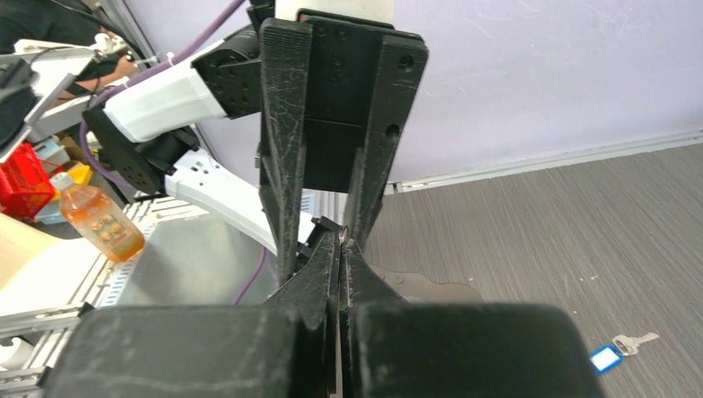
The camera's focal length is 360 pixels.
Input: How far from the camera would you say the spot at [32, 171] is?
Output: about 2.447 m
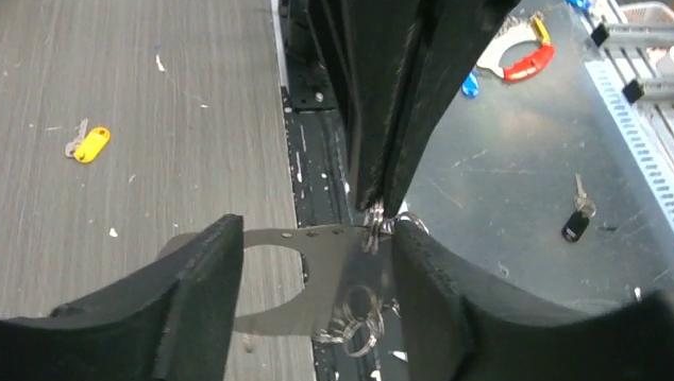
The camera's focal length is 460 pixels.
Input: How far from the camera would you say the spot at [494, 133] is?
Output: about 0.607 m
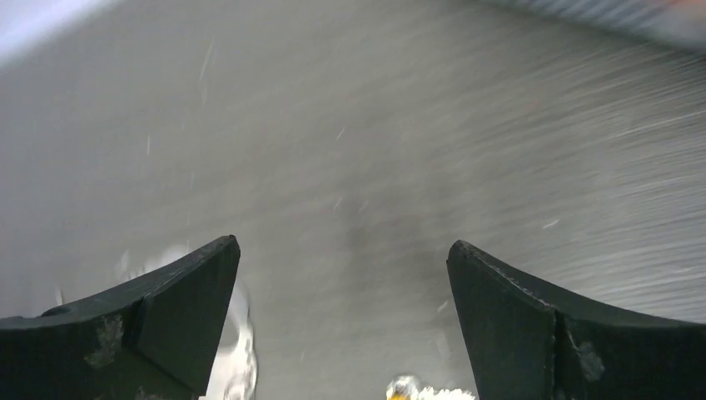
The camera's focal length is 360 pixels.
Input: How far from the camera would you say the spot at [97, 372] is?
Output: about 0.067 m
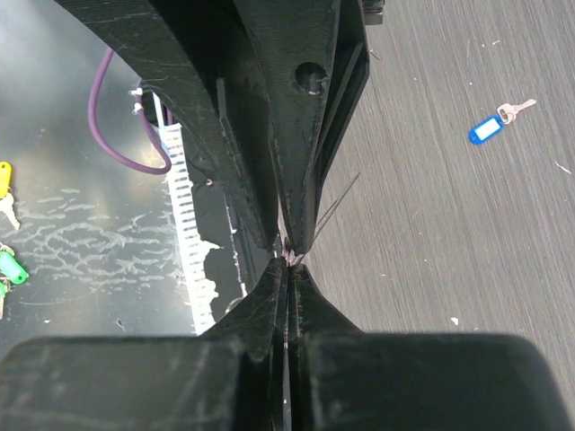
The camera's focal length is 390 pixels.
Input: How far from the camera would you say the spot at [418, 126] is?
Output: about 0.502 m
